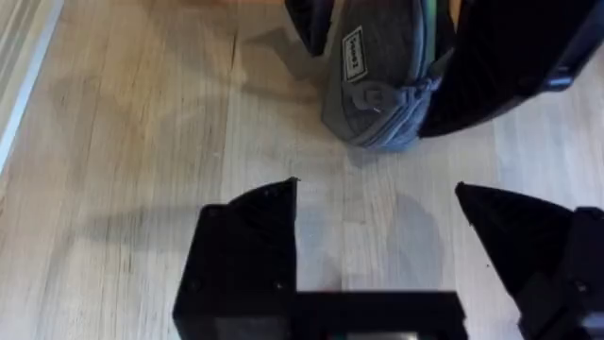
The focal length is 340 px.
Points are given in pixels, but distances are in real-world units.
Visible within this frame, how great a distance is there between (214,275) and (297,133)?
0.558 ft

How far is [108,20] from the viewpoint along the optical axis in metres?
0.261

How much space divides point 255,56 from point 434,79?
0.471 ft

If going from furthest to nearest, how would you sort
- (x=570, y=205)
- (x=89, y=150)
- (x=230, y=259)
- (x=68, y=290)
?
(x=570, y=205) → (x=89, y=150) → (x=68, y=290) → (x=230, y=259)

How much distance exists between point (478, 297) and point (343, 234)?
0.117m

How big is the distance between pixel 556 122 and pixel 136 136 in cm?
36.1

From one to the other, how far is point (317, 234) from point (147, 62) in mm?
181

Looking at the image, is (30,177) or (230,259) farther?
(30,177)

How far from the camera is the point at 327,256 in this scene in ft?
0.827

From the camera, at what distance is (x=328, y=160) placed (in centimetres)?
26.8

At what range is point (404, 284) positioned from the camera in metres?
0.258

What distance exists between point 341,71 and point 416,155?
94 mm

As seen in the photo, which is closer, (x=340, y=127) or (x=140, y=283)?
(x=140, y=283)

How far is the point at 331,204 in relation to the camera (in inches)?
10.27

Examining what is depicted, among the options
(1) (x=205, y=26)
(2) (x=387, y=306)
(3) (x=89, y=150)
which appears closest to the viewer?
(2) (x=387, y=306)

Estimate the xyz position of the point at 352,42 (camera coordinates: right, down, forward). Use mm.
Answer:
(37, -92, 242)

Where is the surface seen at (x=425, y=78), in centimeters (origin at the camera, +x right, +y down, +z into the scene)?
(7.1, -5.4, 19.5)

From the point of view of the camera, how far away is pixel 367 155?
27.5cm

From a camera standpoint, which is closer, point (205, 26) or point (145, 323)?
point (145, 323)

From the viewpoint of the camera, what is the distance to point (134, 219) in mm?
234

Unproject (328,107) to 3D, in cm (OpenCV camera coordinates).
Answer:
(2.3, -5.1, 26.6)

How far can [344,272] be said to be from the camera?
25.2cm

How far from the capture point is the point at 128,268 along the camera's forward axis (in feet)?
0.745
